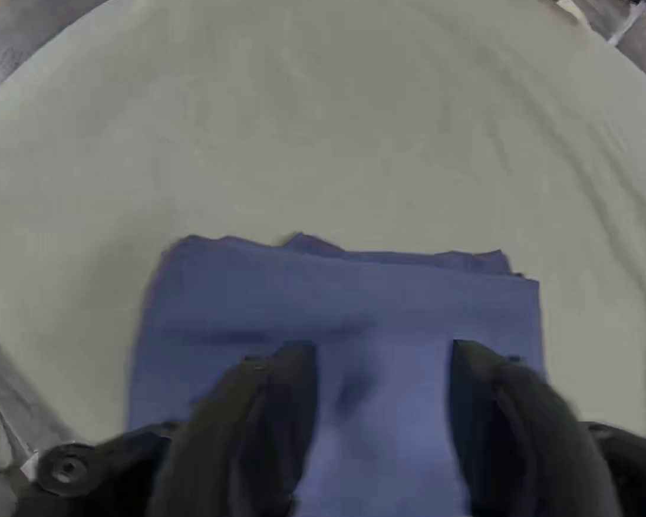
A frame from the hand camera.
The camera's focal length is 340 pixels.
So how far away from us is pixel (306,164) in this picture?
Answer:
0.234 meters
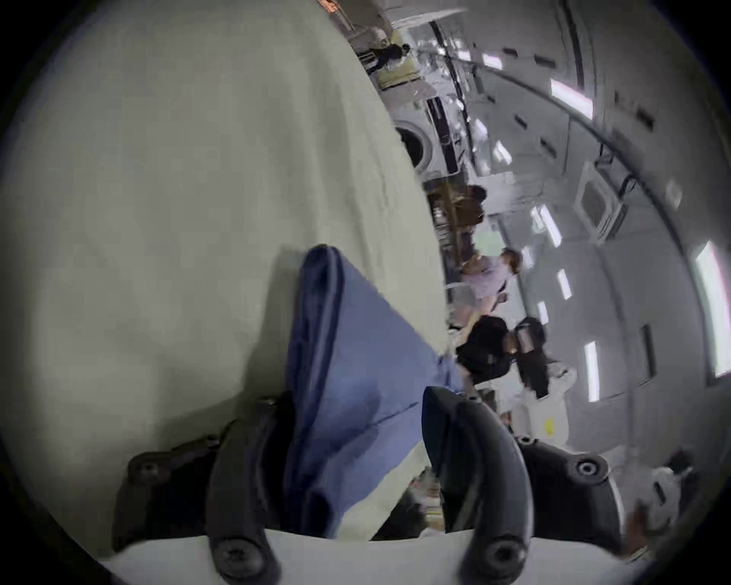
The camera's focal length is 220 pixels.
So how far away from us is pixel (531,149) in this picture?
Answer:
4.964 meters
